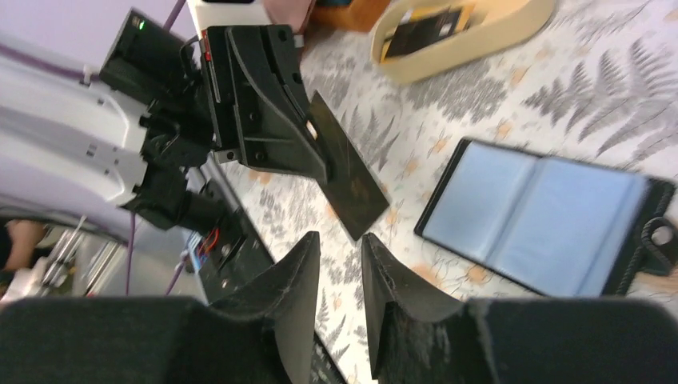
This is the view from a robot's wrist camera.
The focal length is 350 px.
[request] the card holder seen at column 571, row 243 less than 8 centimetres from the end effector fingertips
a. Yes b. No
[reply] b
